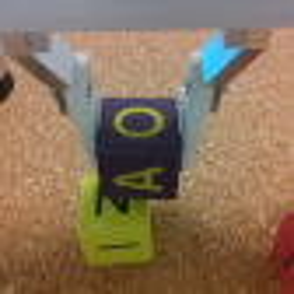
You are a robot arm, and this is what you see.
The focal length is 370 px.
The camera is 17.7 centimeters above the work surface.
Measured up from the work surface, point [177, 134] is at 6.0 centimeters.
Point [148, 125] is 6.2 centimeters above the work surface.
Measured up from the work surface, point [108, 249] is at 1.5 centimeters.
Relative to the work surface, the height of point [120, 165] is 5.0 centimeters.
